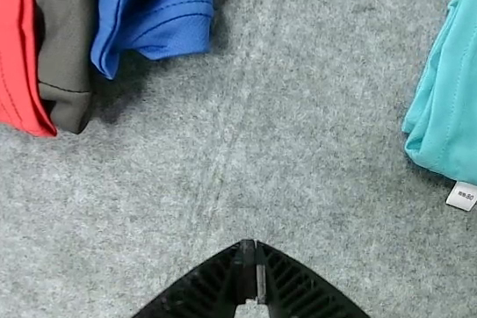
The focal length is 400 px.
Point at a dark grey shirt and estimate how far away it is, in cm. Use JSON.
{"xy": [66, 50], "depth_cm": 17.7}
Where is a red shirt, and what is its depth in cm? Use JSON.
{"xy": [18, 59], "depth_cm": 17.9}
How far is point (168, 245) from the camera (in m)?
0.23
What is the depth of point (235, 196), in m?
0.23
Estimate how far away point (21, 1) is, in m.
0.17
